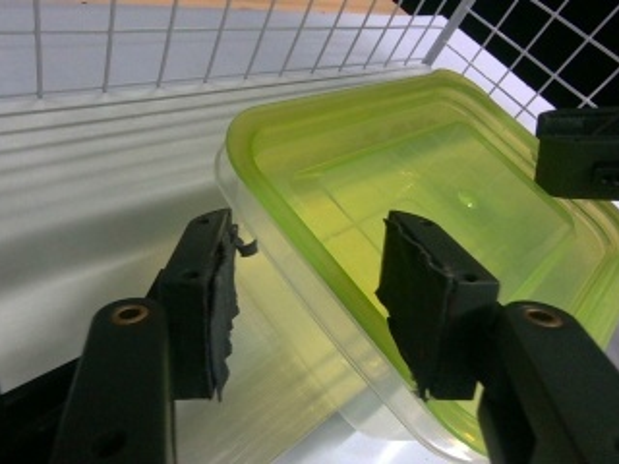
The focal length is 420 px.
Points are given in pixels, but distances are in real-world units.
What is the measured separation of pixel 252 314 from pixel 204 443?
4.2cm

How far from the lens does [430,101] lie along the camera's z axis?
0.205 m

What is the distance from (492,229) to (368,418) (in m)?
0.102

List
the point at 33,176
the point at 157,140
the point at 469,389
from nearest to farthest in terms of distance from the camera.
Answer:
1. the point at 469,389
2. the point at 33,176
3. the point at 157,140

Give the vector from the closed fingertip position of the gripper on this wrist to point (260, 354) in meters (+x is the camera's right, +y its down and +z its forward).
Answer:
(-0.015, 0.031, 0.017)

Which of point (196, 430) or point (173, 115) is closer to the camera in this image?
point (196, 430)

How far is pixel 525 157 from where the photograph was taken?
0.210 m

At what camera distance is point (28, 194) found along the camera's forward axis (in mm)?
128

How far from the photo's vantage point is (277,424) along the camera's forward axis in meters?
0.121

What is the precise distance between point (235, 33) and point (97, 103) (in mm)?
120

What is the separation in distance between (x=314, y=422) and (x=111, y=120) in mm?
135

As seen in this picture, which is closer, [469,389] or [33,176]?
[469,389]

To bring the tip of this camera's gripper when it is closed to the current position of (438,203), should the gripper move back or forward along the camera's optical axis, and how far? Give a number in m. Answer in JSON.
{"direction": "forward", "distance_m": 0.079}

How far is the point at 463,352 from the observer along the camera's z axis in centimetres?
7.2

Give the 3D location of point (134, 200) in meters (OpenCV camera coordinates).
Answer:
(-0.063, -0.011, 0.145)

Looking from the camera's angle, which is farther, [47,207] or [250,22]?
[250,22]

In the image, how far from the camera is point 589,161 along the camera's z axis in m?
0.168

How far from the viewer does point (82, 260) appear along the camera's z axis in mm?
123

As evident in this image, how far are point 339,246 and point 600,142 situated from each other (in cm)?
10.3

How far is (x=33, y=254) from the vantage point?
11.7cm

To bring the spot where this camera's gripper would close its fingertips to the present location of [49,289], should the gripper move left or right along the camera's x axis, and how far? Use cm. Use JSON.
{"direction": "left", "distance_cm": 7.4}

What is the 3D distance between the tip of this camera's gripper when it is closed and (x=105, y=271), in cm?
6.3

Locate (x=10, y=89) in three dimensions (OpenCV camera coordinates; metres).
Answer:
(-0.114, -0.055, 0.150)

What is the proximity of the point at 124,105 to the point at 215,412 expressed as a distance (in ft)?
0.423

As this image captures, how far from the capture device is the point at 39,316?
0.355ft

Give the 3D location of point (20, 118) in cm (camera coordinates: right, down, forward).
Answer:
(-10.6, -4.1, 14.4)

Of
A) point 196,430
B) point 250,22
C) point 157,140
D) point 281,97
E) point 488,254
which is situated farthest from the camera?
point 250,22
